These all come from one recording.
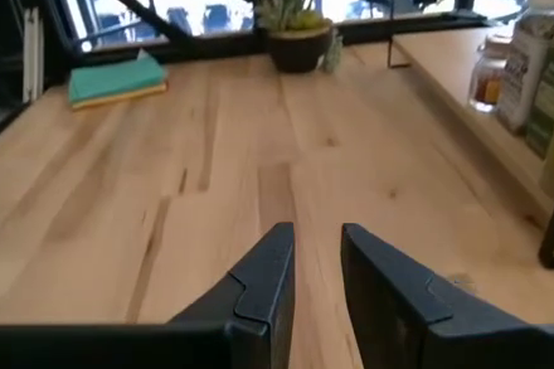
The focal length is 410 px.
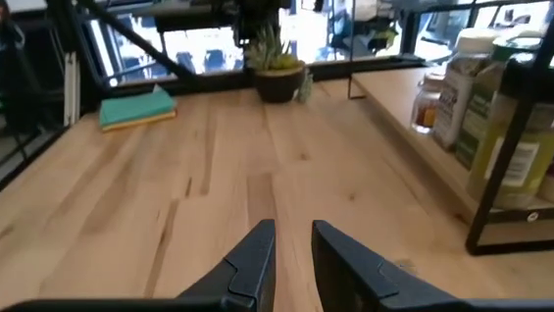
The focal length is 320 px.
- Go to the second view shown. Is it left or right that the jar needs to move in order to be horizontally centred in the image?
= left
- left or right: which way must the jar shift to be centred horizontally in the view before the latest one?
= left
